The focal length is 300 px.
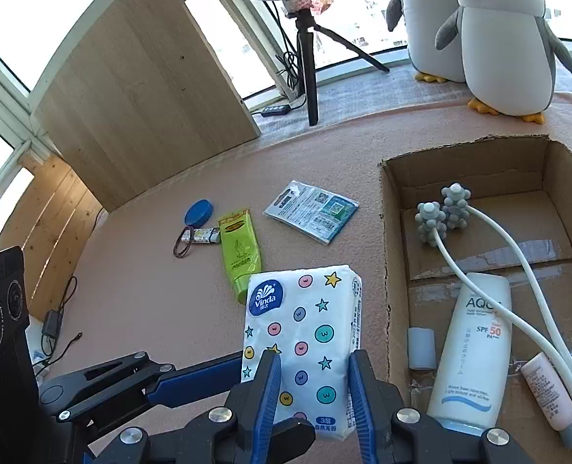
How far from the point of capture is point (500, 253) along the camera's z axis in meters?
0.196

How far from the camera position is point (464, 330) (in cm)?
15.9

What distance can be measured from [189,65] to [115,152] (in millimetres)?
306

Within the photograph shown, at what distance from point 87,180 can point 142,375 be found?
2.604 ft

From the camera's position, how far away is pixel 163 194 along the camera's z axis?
0.608 m

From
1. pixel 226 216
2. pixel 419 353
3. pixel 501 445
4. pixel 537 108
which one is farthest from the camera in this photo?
pixel 226 216

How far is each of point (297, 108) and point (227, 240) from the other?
0.309m

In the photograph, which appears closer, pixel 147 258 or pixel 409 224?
pixel 409 224

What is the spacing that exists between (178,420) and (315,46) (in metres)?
0.652

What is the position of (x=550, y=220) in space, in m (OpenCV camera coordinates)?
(0.228, -0.023, 0.186)

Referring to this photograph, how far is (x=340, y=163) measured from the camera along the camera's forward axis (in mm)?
367

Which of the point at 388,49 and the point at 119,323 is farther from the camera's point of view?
the point at 388,49

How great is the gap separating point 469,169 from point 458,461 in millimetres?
238

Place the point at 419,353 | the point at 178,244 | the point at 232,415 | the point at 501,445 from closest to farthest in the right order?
the point at 501,445 < the point at 232,415 < the point at 419,353 < the point at 178,244

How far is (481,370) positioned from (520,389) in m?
0.047

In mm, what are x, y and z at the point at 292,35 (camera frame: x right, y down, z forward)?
(3, -378, 481)

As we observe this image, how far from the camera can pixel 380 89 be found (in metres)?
0.451

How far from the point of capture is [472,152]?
210 millimetres

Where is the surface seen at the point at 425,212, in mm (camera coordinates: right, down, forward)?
(101, -17, 202)

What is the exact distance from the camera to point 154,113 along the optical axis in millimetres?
534

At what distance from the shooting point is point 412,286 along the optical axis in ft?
0.734

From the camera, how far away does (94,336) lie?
1.472ft

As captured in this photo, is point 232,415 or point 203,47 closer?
point 232,415
